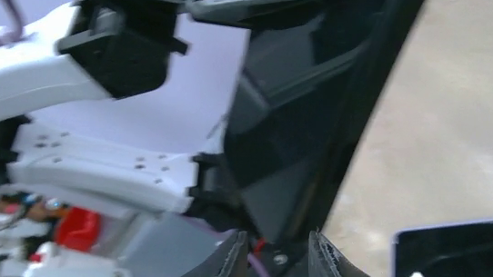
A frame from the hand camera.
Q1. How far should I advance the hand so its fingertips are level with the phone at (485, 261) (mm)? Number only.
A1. 112

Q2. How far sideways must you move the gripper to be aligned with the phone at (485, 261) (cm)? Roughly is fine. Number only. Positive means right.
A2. +19

